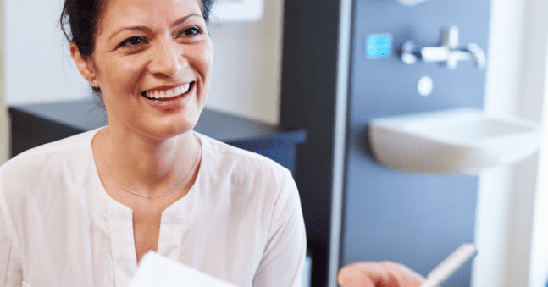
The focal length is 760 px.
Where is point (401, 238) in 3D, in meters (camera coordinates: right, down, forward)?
(0.46, 0.34, 2.69)

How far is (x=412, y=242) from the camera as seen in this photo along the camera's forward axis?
2.74 m

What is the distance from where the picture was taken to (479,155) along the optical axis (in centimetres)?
231

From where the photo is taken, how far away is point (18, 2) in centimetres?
205

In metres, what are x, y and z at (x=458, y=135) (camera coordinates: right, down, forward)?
(0.66, -0.03, 2.68)

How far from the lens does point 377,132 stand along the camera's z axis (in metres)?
2.48

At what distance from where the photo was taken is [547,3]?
9.34 feet

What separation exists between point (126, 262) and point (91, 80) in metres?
0.33

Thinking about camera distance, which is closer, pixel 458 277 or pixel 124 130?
pixel 124 130

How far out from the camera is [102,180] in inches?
53.3

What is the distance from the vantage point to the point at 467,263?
2.95m

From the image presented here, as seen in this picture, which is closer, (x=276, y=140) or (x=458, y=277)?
(x=276, y=140)

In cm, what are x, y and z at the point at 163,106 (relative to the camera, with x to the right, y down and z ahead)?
(-19, -6, 131)

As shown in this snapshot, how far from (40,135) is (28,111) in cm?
9

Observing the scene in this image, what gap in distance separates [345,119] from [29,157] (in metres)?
1.32

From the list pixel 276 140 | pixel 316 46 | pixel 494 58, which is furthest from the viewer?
pixel 494 58

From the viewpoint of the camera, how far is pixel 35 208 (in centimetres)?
130

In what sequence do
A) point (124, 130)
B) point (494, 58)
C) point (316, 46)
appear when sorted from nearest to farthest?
1. point (124, 130)
2. point (316, 46)
3. point (494, 58)

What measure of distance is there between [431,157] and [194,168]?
1164 mm

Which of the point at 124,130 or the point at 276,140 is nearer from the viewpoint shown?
the point at 124,130

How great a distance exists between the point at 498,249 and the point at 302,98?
1217 millimetres

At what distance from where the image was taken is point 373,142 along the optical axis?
2509 millimetres

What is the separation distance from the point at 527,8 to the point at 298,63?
1.05m
